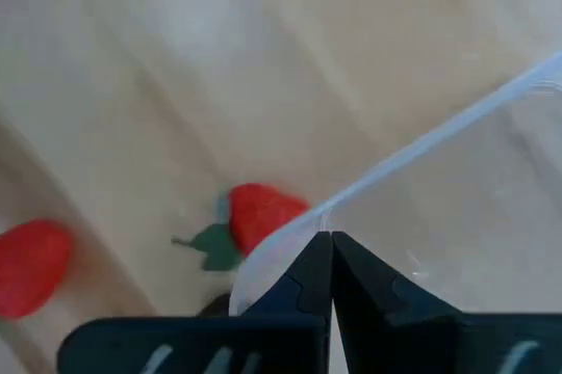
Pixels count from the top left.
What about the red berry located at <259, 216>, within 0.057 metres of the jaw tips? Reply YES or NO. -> YES
